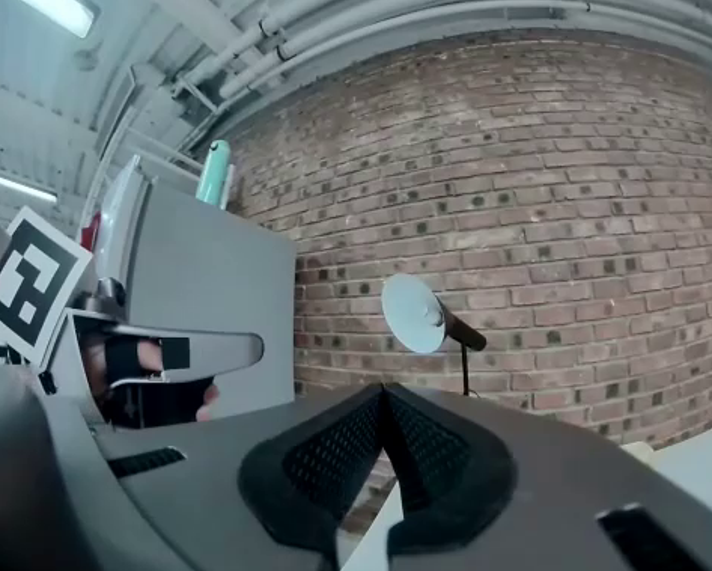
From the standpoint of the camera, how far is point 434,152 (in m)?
0.66

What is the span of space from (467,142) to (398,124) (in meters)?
0.28

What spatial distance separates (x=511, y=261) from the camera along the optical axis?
0.53 metres

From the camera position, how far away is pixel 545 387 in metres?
0.45

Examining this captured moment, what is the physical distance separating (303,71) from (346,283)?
133.3 centimetres

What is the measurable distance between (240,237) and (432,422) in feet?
2.07

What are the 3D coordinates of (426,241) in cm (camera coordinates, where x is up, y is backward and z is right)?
(12.9, -64.4, 20.9)

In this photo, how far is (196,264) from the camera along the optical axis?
0.47 meters

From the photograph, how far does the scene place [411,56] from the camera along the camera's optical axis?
0.75 m

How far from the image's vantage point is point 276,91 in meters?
1.15

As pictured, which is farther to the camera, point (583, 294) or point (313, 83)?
point (313, 83)

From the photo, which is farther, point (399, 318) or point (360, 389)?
point (399, 318)

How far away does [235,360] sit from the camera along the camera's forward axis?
14.8cm

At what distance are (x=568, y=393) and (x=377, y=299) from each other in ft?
2.01

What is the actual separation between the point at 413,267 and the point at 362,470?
1.987ft

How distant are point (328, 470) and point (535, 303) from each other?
2.086ft

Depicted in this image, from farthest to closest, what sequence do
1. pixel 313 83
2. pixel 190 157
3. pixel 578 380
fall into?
pixel 190 157 → pixel 313 83 → pixel 578 380

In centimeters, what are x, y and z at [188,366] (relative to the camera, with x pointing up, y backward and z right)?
(-5.1, -12.5, -10.4)

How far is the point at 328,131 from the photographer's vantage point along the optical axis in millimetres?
878

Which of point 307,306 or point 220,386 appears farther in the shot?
point 307,306

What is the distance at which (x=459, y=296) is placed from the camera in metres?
0.59

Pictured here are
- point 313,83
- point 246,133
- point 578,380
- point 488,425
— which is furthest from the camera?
point 246,133

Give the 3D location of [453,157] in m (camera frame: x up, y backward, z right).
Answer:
(0.416, -0.626, 0.309)
